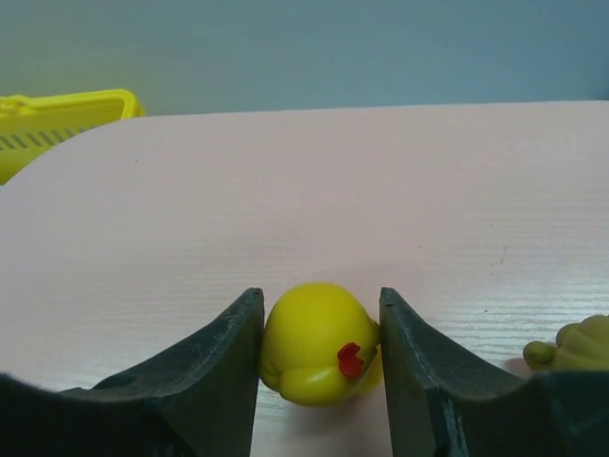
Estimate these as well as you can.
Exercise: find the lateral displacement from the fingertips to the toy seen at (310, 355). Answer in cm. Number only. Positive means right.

-0.2

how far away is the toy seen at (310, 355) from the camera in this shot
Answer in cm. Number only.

11.6

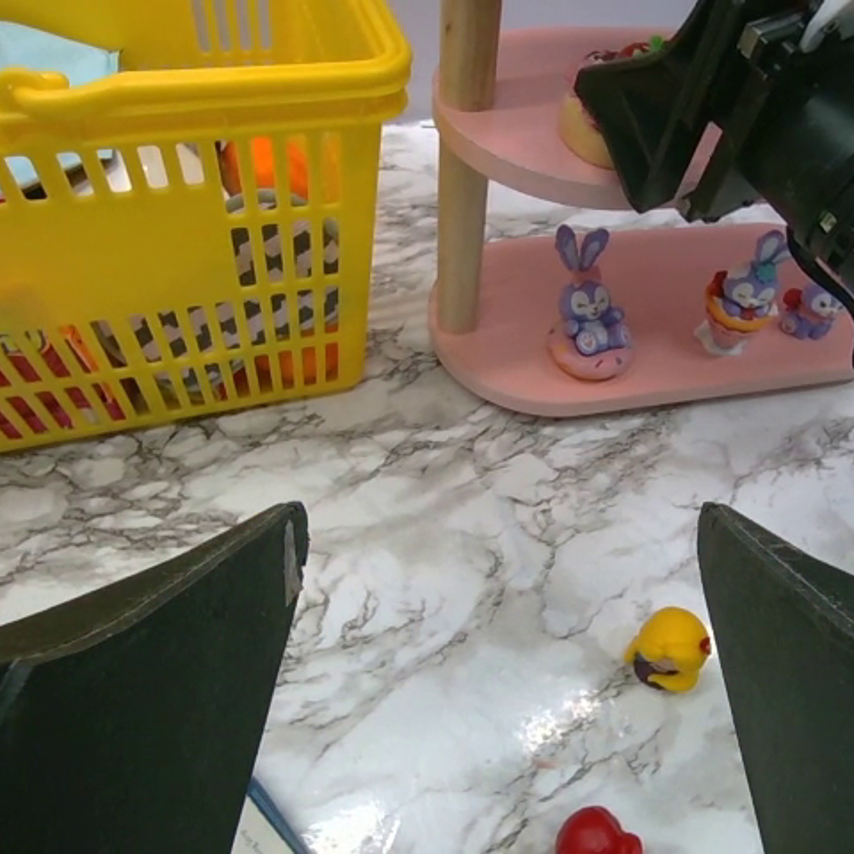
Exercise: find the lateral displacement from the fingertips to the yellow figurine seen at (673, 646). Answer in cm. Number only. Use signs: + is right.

7.9

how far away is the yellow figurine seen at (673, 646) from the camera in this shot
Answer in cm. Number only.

35.3

